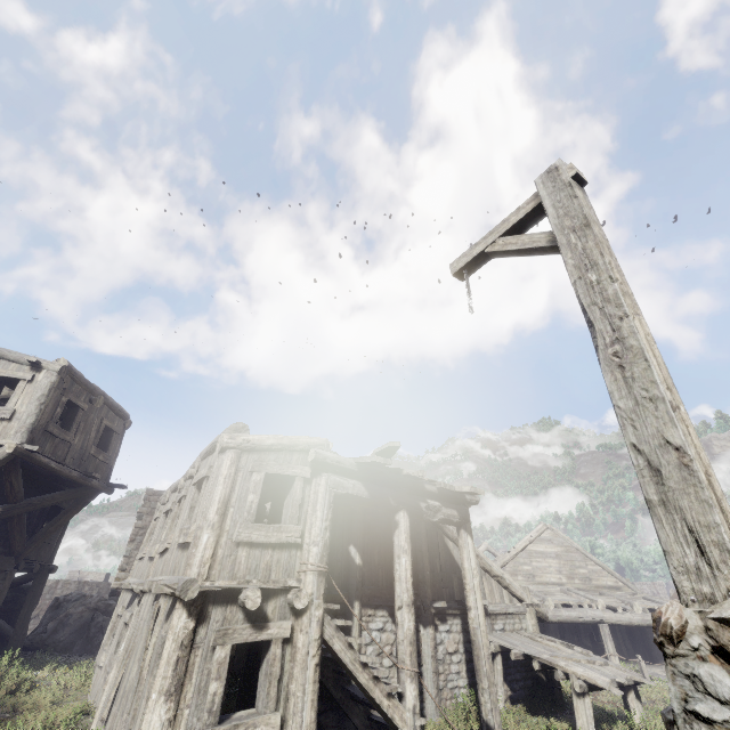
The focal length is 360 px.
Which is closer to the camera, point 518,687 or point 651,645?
point 518,687

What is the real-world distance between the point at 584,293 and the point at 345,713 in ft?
33.3

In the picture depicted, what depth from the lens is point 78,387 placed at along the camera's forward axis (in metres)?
12.8

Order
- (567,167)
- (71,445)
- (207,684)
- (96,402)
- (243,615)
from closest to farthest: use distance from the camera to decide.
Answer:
(567,167), (207,684), (243,615), (71,445), (96,402)

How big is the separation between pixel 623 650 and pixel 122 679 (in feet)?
69.4

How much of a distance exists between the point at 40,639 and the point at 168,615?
15.8m

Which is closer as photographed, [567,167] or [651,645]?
[567,167]

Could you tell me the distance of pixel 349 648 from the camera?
6914mm

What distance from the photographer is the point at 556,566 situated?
19.3 m

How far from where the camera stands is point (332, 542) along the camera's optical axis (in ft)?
32.3

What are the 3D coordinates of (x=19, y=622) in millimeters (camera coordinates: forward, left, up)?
(13828, 13072, -9745)

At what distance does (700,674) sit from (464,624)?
11677 millimetres

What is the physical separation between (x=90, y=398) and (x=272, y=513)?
8.99m

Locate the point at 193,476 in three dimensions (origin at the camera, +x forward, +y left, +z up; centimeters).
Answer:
(926, 435, -282)

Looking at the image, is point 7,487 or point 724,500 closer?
point 724,500

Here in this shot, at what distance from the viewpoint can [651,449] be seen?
209 centimetres

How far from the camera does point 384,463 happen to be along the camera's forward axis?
8.05m

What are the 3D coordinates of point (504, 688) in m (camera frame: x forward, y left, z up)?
(10.82, -4.14, -9.59)

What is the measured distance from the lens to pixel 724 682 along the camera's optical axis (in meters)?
1.52

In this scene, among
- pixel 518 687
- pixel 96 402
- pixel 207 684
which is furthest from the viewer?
pixel 96 402

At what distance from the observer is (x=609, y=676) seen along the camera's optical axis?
30.2 feet

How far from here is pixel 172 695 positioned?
17.4 ft

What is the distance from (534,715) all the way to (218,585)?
10357 millimetres
